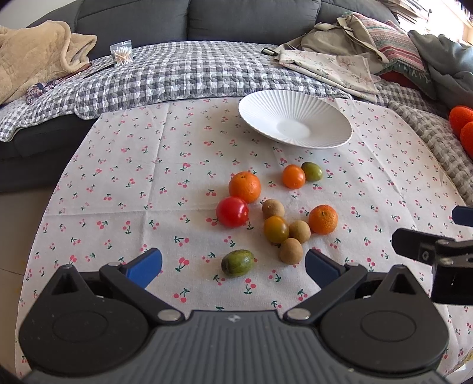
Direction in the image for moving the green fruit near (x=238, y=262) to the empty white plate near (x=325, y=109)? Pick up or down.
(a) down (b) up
(b) up

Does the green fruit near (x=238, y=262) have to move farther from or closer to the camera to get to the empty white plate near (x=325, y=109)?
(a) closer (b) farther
(b) farther

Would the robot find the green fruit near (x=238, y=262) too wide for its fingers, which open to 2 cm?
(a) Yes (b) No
(a) Yes

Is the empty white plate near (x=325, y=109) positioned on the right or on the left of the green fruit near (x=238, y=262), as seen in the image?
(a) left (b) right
(b) right

